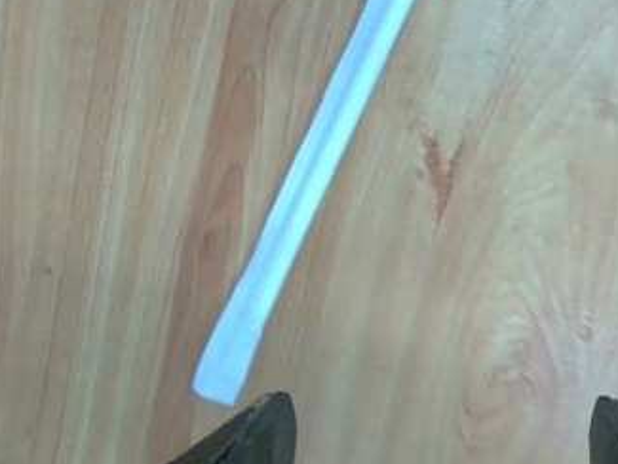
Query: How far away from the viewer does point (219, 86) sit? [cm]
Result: about 25.4 centimetres
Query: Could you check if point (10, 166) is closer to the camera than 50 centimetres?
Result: yes
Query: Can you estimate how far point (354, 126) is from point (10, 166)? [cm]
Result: about 10.4 centimetres
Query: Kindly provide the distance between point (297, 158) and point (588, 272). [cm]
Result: about 9.5 centimetres
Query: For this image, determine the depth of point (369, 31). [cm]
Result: about 24.6 centimetres
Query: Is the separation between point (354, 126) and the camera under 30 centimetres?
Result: yes
